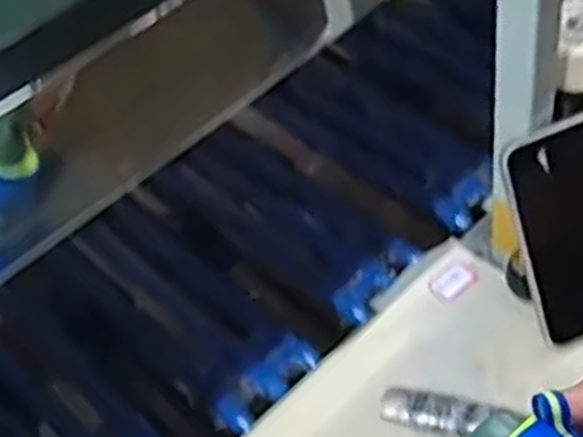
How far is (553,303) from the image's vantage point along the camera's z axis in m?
0.615

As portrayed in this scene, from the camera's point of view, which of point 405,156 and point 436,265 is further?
point 405,156

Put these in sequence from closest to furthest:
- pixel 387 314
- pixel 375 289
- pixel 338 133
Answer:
pixel 387 314, pixel 375 289, pixel 338 133

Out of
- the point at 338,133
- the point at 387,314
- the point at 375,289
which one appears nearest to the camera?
the point at 387,314

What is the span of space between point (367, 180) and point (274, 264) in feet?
0.414

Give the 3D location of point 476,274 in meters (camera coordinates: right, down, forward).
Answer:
(0.148, 0.045, 0.690)

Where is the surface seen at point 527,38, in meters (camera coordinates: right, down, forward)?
(0.149, -0.113, 0.546)

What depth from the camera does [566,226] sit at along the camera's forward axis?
1.986ft

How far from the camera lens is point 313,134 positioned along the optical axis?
34.80 inches

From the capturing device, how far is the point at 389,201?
875mm

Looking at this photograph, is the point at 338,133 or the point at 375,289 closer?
the point at 375,289

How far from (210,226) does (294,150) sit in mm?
113

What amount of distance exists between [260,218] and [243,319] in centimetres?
10.3

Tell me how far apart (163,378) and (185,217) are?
0.160 meters

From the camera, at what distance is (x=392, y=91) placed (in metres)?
0.843

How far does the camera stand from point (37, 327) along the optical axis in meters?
0.824

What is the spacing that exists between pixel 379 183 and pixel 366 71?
111mm

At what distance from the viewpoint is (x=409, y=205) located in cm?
87.2

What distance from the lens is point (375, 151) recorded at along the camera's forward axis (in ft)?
2.873

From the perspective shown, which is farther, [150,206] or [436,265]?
[150,206]

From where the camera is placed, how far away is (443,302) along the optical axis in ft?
2.233

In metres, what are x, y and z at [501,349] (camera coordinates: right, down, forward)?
(0.157, 0.098, 0.642)

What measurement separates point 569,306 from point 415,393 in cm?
12.7
